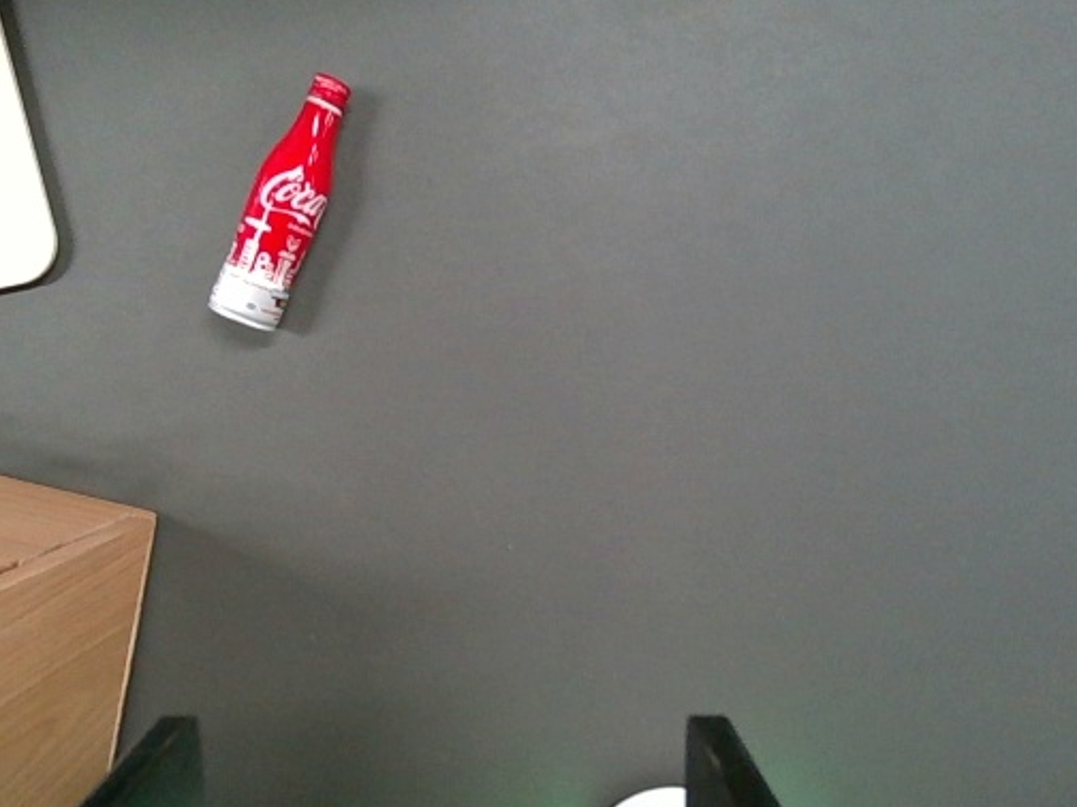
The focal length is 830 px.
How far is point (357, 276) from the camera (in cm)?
64.0
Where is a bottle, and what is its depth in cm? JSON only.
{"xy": [293, 182], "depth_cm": 58.8}
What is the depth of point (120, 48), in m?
0.623
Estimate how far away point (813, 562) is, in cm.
65.9
